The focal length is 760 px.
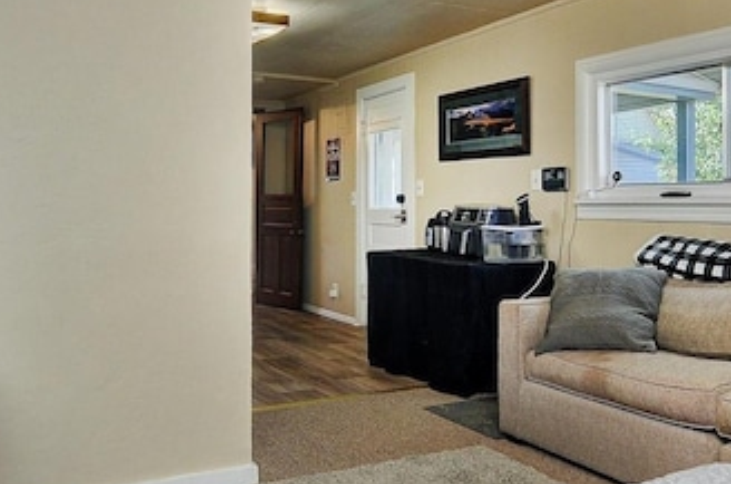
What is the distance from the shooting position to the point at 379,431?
3522mm

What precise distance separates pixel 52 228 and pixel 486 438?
2036 mm

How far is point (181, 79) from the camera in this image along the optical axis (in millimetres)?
2750

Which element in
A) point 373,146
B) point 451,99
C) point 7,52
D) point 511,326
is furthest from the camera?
point 373,146

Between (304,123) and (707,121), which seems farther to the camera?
(304,123)

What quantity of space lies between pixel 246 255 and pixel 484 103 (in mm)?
2633

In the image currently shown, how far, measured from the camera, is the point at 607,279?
3233mm

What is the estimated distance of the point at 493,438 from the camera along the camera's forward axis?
3.42m

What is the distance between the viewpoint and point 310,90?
738 cm

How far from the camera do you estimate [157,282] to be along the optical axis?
274 cm

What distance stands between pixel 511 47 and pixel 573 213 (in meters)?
1.18

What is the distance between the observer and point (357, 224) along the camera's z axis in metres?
6.62

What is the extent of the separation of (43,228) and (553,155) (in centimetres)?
293

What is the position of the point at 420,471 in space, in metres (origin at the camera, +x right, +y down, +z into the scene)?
(0.21, 0.89, 2.95)

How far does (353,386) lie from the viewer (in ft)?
14.5

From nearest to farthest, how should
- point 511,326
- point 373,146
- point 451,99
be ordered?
point 511,326, point 451,99, point 373,146

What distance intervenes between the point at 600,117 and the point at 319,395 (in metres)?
2.18

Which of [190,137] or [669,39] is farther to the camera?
[669,39]

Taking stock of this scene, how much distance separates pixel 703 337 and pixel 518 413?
33.4 inches

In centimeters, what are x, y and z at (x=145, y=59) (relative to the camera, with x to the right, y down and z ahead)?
(-77, -65, 269)

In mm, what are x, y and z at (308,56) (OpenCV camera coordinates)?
(-442, -1453, 5934)

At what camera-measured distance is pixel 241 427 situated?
2896 mm

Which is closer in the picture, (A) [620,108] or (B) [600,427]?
(B) [600,427]
